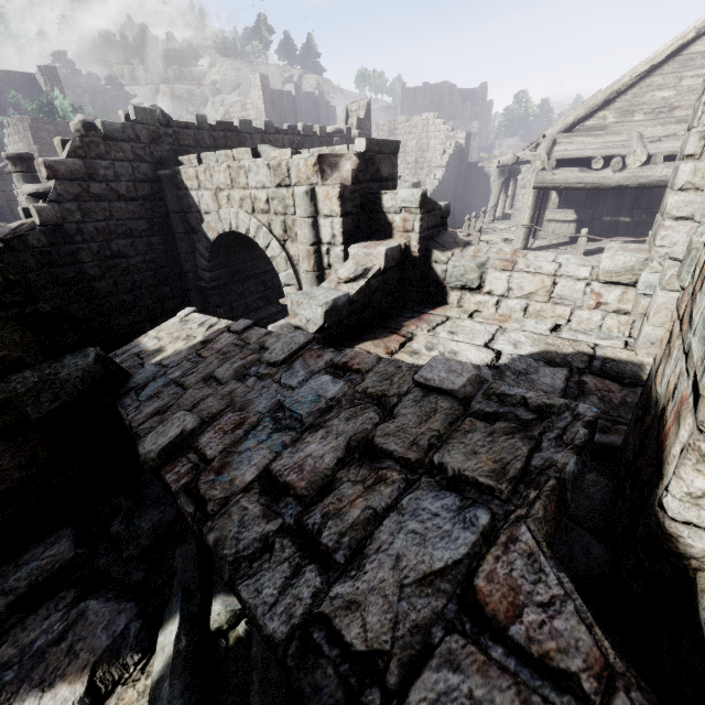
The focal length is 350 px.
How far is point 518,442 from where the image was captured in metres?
1.29

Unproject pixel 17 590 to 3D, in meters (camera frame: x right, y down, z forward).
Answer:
(-2.31, 1.64, 2.43)

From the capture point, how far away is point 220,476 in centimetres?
172

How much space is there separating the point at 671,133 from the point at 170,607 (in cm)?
1420

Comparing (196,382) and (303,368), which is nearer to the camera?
(303,368)

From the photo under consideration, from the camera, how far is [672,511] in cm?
114

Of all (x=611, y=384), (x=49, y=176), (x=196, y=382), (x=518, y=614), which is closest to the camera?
(x=518, y=614)

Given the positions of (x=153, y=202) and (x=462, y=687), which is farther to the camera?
(x=153, y=202)

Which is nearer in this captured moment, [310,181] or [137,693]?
[137,693]

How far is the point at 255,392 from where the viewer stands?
2266 millimetres

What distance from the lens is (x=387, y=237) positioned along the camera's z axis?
684 centimetres

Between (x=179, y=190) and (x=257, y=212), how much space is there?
2799mm

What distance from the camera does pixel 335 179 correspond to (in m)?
6.21

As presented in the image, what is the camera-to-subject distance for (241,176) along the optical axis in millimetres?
7297

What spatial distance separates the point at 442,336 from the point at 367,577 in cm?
490

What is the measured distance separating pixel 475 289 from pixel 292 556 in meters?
6.06

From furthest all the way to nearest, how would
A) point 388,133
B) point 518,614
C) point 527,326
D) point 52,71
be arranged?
point 52,71, point 388,133, point 527,326, point 518,614

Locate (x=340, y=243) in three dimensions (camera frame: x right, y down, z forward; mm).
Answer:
(-214, -2008, 6523)

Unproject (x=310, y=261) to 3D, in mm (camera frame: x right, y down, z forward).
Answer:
(-826, -1769, 6863)

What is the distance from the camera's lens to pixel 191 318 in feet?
14.1

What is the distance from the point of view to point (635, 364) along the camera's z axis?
15.3 ft

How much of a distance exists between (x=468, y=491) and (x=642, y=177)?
450 inches

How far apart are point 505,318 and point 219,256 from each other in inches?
281
